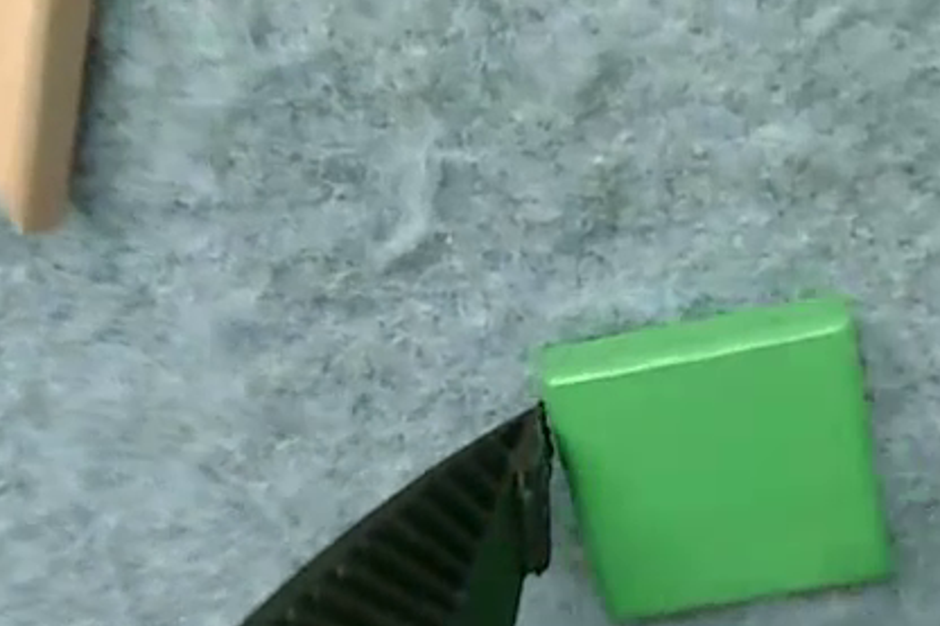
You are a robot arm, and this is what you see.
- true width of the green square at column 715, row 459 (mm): 34
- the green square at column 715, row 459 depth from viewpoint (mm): 115
